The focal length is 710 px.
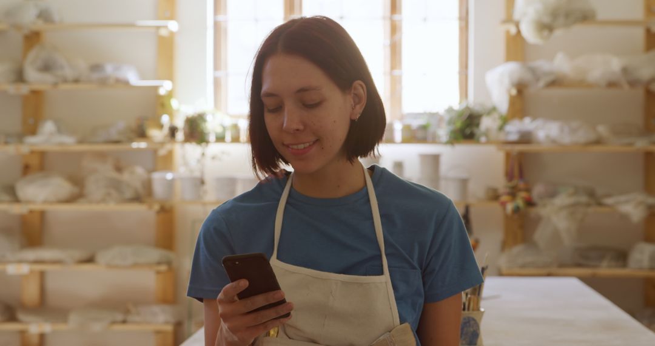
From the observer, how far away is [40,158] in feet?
14.5

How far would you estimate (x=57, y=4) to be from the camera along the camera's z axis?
14.6 ft

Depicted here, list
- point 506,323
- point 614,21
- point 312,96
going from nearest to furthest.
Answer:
point 312,96, point 506,323, point 614,21

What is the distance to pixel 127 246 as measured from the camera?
4.19 meters

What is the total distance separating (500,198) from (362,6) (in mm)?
1464

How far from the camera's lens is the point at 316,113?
1.10 meters

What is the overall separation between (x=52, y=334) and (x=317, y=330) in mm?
3768

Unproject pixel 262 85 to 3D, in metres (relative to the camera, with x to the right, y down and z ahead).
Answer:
(-0.11, -0.14, 1.17)

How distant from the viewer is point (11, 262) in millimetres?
4109

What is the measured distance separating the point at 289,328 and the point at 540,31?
290cm

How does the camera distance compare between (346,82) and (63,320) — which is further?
(63,320)

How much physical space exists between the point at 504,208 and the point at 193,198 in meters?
1.78

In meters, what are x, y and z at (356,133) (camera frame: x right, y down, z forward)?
(0.05, -0.07, 1.20)

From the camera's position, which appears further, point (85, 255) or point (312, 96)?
point (85, 255)

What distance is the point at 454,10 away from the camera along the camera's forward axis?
443cm

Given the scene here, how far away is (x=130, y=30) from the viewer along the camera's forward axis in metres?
4.39

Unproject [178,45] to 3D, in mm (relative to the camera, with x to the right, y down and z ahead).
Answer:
(-917, -783, 4387)

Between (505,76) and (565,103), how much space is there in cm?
58

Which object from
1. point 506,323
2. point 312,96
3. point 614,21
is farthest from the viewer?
point 614,21

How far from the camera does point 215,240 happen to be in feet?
3.96

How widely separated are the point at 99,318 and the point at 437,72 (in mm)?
2507

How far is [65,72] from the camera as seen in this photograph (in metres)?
4.10
